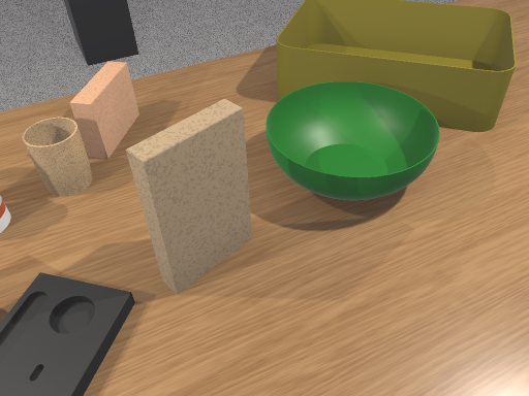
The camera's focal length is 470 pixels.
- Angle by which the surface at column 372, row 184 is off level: 85°
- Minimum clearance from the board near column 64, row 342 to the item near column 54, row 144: 5 in
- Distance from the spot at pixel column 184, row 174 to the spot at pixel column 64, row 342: 7 in
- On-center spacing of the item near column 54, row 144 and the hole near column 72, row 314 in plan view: 8 in
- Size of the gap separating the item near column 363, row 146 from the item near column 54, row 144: 8 in
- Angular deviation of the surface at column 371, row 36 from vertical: 0°
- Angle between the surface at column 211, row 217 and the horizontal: 90°
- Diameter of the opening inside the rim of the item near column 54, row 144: 2 in
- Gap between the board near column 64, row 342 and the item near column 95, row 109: 8 in
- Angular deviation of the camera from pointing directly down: 48°
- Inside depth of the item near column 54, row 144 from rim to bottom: 3 in
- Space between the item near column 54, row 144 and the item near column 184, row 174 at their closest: 7 in
